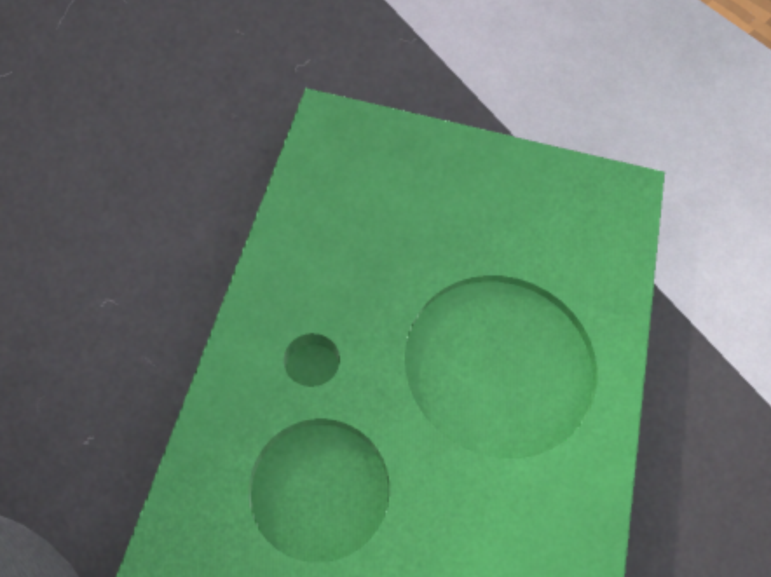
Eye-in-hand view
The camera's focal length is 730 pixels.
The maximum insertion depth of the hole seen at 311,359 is 0.8 cm.
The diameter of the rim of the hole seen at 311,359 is 1.4 cm.
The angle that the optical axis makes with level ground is 64 degrees.
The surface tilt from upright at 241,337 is 90 degrees.
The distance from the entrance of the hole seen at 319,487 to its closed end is 0.6 cm.
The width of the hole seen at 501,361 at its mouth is 4.9 cm.
